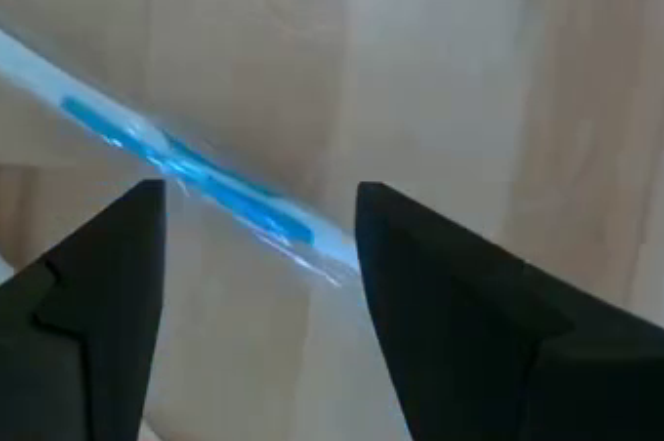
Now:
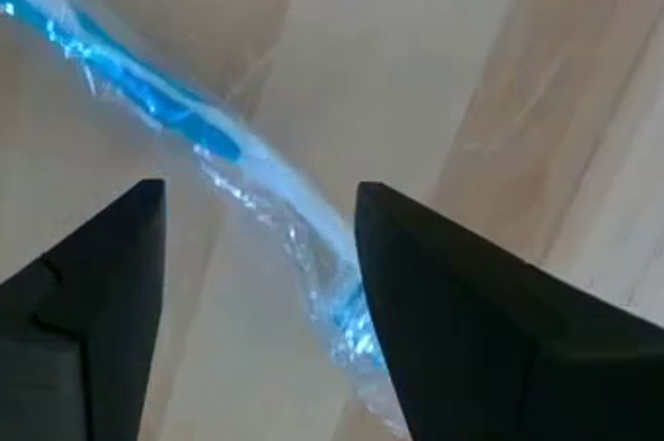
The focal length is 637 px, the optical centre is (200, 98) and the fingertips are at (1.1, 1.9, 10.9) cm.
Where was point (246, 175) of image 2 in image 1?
[321, 254]
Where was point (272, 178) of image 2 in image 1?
[342, 253]
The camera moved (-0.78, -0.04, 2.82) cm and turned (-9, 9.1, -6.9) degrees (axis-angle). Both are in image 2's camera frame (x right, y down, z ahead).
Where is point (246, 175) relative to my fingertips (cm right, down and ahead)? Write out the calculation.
Same point in image 1: (321, 254)
Lens distortion: small
Corrected for the turn = (321, 254) rotated by (9, -9.1, 6.9) degrees = (204, 156)
Disparity in x = 204 − 246 = -42 px
Pixels from centre = 204 − 200 = 4 px
Depth = (focal length × move right − pixels from centre × move ahead) ÷ disparity = (637 × (-0.78) − 4 × 2.82) ÷ (-42) = (-496.86 − 11.28) ÷ (-42) = -508.14 ÷ (-42) = 12.1 cm
Right of the camera = (x − centre x) × depth ÷ focal length = (246 − 200) × 12.1 ÷ 637 = 0.9 cm
Down from the camera = (y − centre y) × depth ÷ focal length = (175 − 98) × 12.1 ÷ 637 = 1.5 cm
From the fingertips = (right, down, depth) − fingertips = (0.9, 1.5, 12.1) − (1.1, 1.9, 10.9) = (-0.2, -0.4, 1.2) cm
If I closed now, would that point be between the fingertips? maybe
